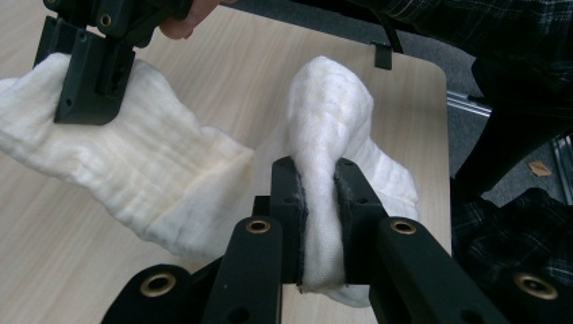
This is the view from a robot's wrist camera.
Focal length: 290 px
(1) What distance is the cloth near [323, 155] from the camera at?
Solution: 100 millimeters
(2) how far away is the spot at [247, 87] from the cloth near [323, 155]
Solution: 256 millimeters
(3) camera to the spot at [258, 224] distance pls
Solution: 73 millimeters
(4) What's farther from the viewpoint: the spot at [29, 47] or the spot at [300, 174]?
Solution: the spot at [29, 47]
